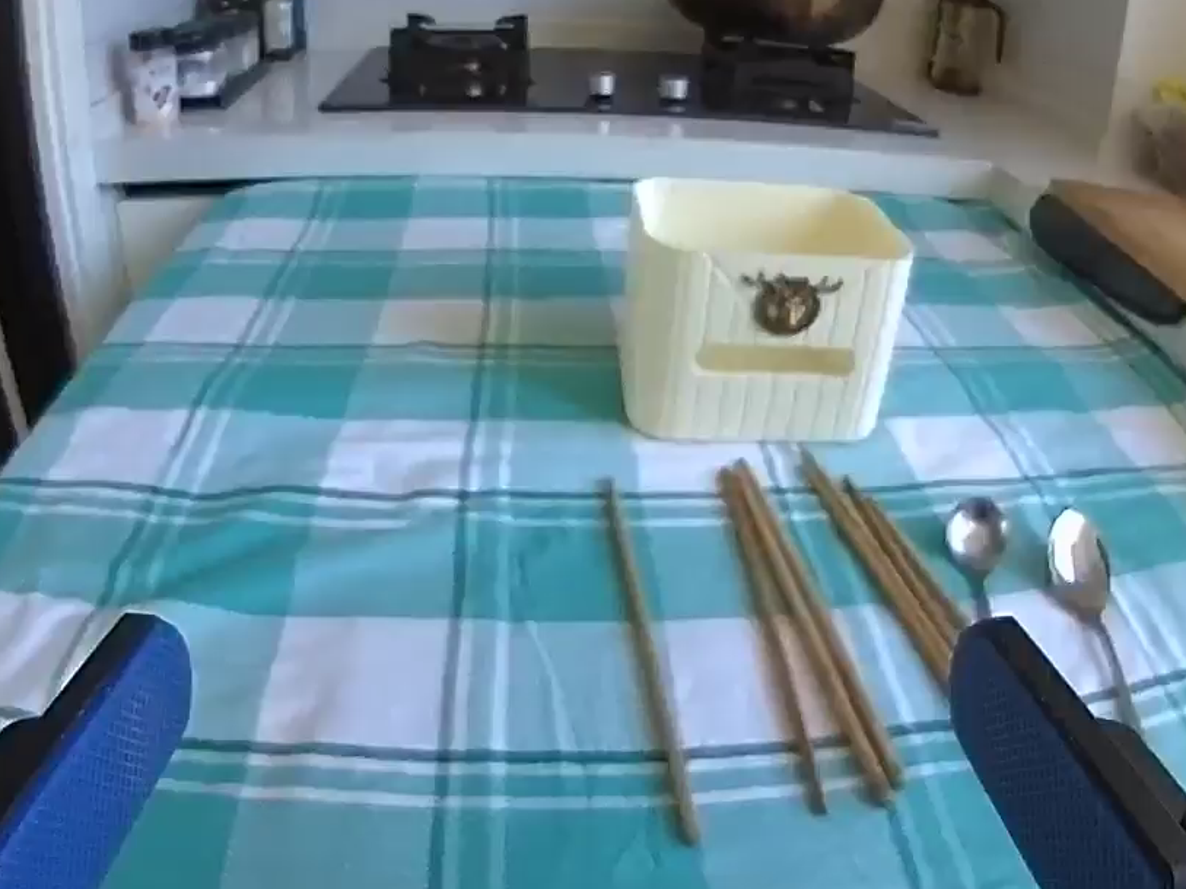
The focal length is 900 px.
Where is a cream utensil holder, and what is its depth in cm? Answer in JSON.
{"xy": [765, 299], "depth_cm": 48.3}
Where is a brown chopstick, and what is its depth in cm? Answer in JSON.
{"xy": [619, 536], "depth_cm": 45.1}
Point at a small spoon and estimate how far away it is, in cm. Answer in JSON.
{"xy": [1072, 549], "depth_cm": 41.7}
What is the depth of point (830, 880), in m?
0.28
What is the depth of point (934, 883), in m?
0.27
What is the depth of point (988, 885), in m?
0.27
